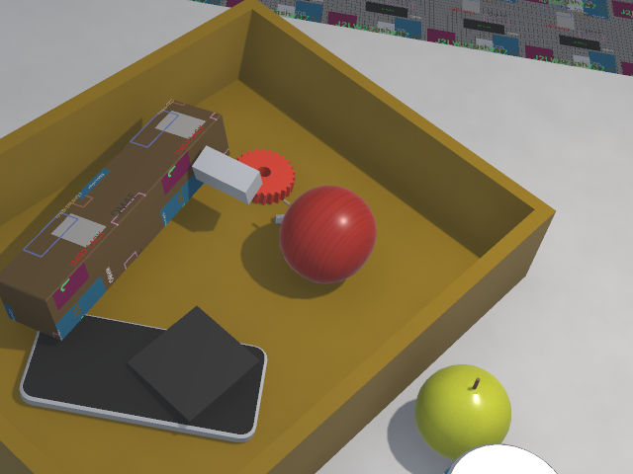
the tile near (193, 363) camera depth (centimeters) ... 79
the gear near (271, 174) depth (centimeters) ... 93
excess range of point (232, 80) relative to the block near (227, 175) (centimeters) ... 15
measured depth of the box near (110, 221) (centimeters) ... 81
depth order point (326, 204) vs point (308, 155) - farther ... point (308, 155)
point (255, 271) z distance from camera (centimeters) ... 88
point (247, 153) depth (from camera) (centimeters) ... 94
